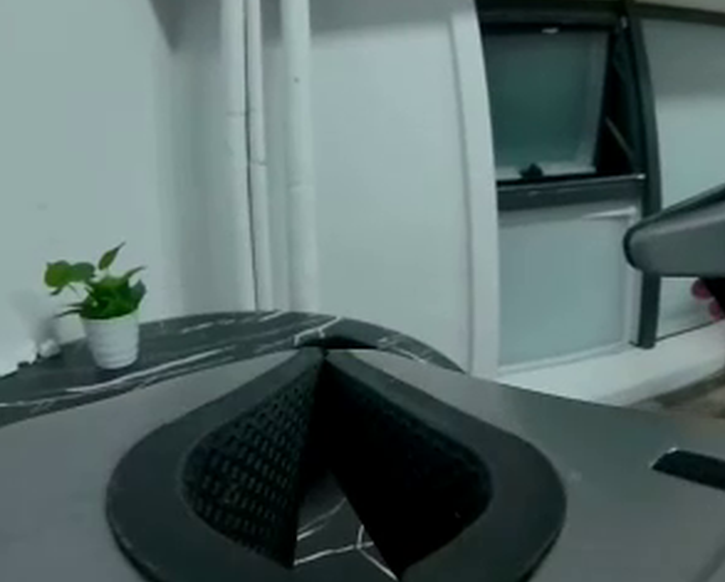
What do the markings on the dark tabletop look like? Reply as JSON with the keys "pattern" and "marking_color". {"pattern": "marble-like veins", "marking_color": "white"}
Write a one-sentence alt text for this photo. A gripper with dark textured fingers points toward a dark marbled table with a small potted plant on it, near a white wall and a window.
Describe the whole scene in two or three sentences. A grey gripper with black textured fingers fills the lower part of the view, over a dark table with white veins. A leafy green plant in a white pot stands on the left side of the table. Behind it are a pale wall with white vertical pipes and, to the right, a dark-framed window with frosted panes.
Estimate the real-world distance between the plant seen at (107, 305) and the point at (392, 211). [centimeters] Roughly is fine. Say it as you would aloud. Eighty-nine centimetres
